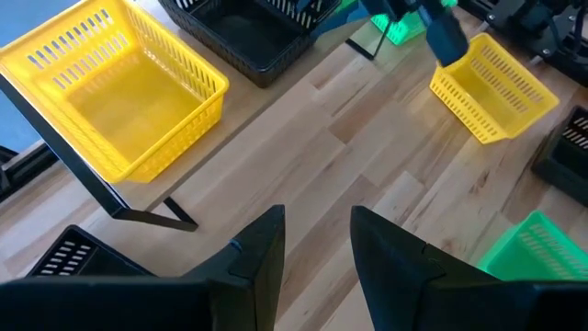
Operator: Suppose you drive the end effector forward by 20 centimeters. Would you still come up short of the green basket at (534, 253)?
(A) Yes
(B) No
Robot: A
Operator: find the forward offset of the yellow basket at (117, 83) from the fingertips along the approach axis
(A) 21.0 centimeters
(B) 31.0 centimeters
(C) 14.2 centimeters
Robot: A
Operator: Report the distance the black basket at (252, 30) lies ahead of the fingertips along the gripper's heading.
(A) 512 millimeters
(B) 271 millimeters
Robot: B
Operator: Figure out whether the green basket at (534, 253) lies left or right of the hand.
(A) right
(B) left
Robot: A
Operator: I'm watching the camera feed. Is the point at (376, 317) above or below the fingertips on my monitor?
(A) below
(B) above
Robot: A
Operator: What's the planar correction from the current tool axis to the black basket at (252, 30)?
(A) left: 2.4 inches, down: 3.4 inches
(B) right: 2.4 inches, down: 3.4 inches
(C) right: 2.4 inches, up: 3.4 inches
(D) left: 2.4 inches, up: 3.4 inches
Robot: D
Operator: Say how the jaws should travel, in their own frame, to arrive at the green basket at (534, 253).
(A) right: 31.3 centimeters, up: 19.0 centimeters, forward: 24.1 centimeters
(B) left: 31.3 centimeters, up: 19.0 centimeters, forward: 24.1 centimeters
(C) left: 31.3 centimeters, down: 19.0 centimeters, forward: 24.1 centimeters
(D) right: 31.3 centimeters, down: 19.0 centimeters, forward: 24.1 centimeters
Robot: D
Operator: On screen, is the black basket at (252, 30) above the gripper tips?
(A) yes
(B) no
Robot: A
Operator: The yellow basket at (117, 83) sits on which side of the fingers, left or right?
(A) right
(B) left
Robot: B
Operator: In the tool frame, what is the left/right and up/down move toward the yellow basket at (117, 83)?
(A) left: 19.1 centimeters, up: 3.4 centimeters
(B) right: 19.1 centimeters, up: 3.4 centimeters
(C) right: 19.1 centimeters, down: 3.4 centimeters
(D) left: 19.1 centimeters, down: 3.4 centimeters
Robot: A
